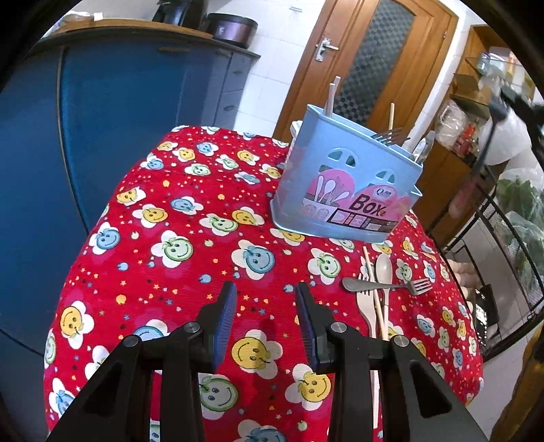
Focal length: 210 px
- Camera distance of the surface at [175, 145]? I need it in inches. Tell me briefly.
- Maybe 12.7 in.
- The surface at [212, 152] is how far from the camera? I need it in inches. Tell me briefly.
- Looks like 13.2 in.
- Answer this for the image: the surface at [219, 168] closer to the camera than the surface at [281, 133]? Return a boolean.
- True
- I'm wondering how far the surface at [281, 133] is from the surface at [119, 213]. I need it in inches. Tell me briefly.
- approx 53.8 in
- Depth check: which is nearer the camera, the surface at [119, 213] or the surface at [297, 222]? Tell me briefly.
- The surface at [119, 213], it seems.
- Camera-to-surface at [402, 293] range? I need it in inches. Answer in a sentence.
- It's 8.9 in away.
